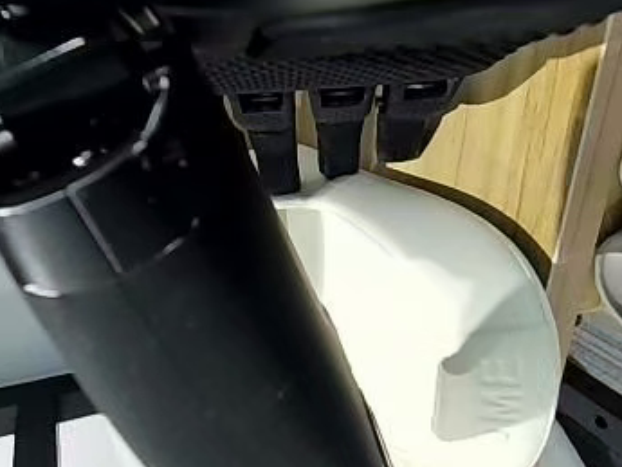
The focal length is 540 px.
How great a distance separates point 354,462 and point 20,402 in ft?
1.54

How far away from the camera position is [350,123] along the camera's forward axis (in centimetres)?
14.2

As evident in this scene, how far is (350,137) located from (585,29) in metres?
0.06

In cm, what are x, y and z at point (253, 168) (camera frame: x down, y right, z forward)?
(-0.8, -0.7, 6.4)

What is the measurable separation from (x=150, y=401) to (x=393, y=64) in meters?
0.05

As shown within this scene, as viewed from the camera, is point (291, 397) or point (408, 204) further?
point (408, 204)

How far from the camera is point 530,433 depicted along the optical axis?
154 mm

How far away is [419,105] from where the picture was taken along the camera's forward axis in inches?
4.51

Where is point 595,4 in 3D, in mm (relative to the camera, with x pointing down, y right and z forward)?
(-23, 28, 56)

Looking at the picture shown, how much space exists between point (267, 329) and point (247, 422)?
13mm

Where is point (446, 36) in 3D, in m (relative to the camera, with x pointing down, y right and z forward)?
(-0.021, 0.014, 0.059)

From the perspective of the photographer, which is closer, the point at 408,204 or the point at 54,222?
the point at 54,222

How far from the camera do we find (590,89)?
13.3cm

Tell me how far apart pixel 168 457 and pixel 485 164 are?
127 millimetres

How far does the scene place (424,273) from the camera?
0.15m

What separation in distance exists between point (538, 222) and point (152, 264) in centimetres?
12.4

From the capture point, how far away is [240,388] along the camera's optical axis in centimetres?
6.4

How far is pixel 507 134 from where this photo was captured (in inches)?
6.04

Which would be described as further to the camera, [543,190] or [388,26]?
[543,190]

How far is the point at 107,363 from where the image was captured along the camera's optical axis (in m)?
0.06

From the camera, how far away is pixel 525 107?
14.7 cm
